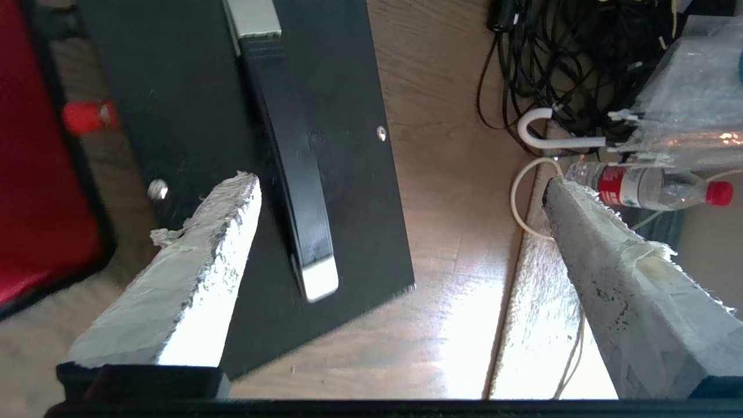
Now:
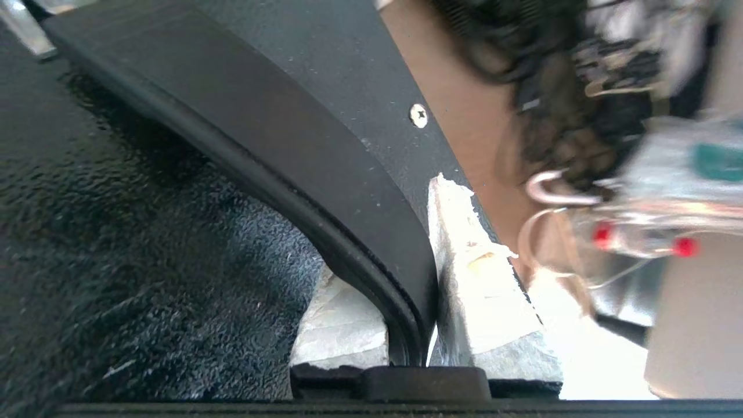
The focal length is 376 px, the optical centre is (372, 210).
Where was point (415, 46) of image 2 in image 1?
out of view
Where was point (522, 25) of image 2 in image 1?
out of view
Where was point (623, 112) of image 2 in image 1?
[631, 29]
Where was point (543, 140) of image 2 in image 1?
[536, 67]
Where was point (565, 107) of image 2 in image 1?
[561, 22]
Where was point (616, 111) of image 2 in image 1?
[623, 28]
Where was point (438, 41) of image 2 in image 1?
out of view
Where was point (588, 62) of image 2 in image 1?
out of view
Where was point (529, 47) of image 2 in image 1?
out of view
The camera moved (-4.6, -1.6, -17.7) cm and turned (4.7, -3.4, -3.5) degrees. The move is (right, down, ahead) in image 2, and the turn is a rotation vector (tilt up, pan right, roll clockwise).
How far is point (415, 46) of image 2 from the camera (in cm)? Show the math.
Match in image 1: out of view, so can't triangulate
Depth by eye ≈ 60.9 cm
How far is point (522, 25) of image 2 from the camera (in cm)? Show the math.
Match in image 1: out of view, so can't triangulate
Depth by eye ≈ 67.2 cm
